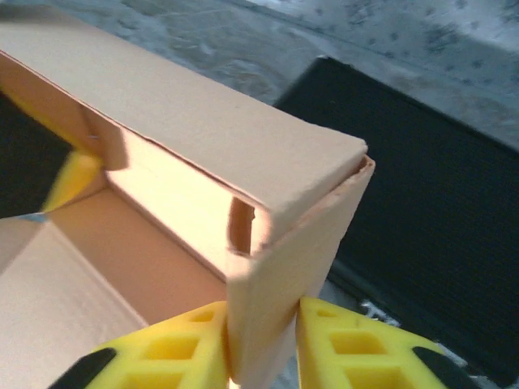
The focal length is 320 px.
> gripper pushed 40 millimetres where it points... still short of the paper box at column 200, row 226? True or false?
true
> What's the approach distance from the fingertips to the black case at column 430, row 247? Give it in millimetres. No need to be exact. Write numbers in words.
one hundred forty-seven millimetres
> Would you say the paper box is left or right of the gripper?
left
